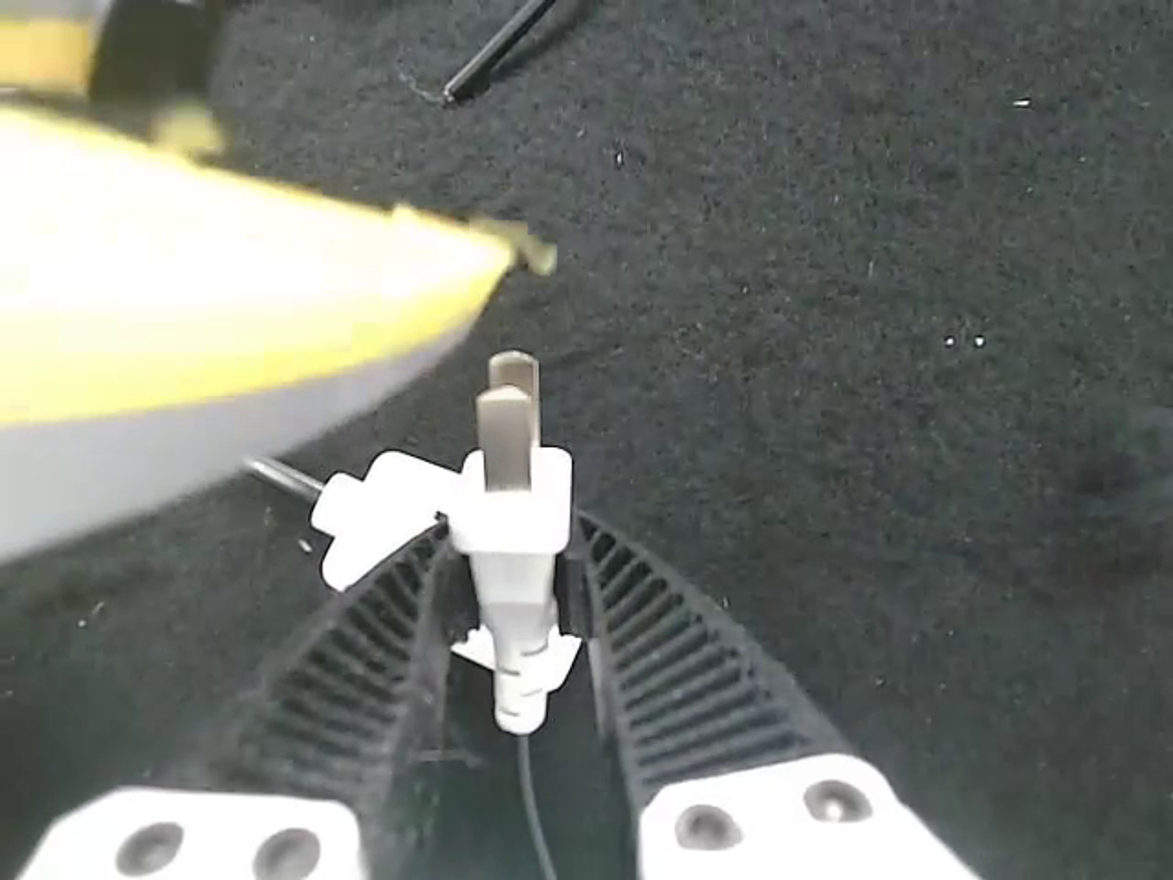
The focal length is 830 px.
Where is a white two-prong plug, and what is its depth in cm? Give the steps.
Position in the image: (510, 503)
Edges: (452, 535), (565, 549)
Size in the image = √((565 − 452)² + (549 − 535)²) = 114 px
True size ≈ 1.6 cm
Distance = focal length × true size / size in the image = 830 × 1.6 / 114 = 11.6 cm
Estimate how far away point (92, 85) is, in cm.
9.4
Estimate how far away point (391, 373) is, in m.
0.069
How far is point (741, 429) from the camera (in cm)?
18.0
